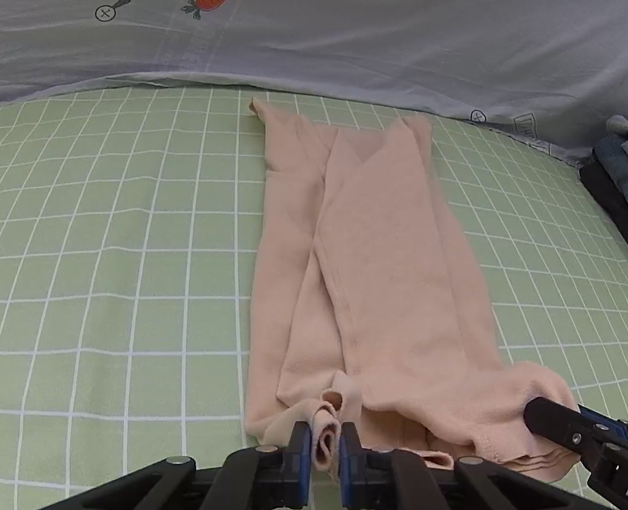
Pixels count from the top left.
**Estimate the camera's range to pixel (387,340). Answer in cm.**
About 25.3 centimeters from the camera.

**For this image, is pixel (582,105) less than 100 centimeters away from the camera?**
yes

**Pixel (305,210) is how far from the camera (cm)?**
Somewhere near 33.1 centimeters.

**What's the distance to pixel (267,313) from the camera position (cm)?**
25.7 centimeters from the camera.

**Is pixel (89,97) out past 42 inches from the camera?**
no

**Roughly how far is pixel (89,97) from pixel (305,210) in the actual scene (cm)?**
Looks like 36.1 centimeters.

